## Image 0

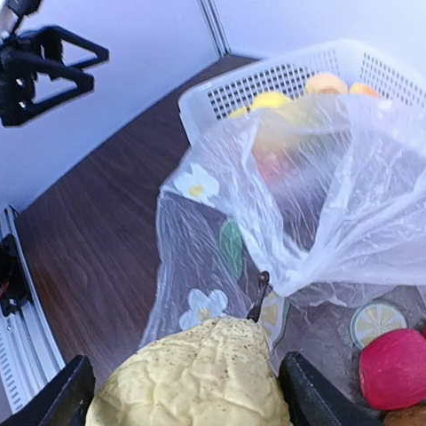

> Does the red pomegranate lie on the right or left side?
Right.
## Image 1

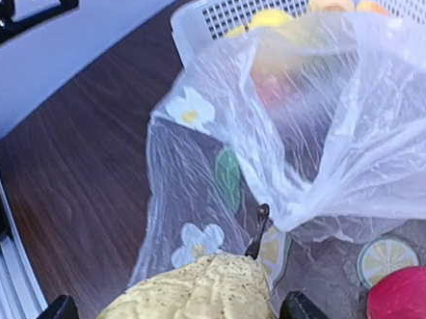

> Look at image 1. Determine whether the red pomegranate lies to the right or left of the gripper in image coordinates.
Right.
